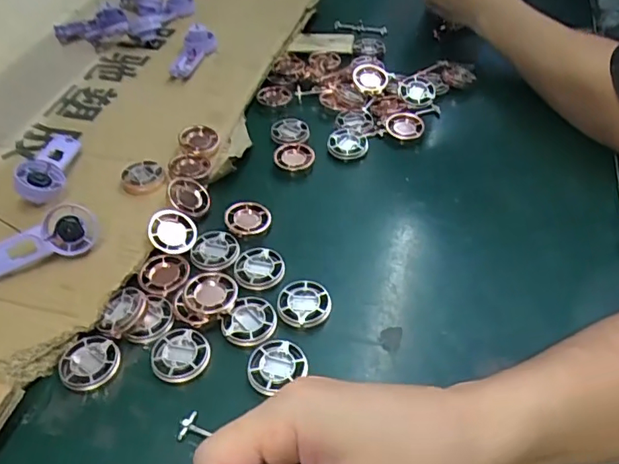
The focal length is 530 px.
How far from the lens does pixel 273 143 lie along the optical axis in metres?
0.534

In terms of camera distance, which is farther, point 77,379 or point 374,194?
point 374,194

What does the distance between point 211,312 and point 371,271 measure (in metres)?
0.129

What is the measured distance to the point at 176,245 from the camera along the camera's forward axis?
43.7 cm

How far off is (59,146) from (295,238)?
0.812ft

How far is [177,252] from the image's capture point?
43.3 cm

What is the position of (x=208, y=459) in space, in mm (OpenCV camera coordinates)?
(-40, 91, 212)

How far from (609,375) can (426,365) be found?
0.435 ft

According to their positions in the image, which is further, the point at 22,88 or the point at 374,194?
the point at 22,88

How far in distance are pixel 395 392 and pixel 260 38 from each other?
68.4cm

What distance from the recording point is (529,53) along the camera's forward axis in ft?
1.938

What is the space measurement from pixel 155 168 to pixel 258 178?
9.6cm

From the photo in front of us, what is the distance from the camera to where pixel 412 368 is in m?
0.371

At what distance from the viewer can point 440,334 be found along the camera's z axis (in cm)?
38.3

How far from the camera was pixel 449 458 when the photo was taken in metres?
0.208

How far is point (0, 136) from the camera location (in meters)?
0.556

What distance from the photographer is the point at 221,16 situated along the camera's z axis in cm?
79.7

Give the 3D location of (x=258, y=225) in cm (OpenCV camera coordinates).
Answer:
(-4.3, -0.5, 45.5)

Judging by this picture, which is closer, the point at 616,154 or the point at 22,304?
the point at 22,304

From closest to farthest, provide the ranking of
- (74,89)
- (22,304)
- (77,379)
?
(77,379) < (22,304) < (74,89)

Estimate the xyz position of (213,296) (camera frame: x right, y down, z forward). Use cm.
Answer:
(-7.1, 4.8, 39.3)

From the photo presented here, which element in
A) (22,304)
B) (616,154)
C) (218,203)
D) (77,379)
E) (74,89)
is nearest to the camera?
(77,379)

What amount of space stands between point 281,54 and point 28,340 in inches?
16.86
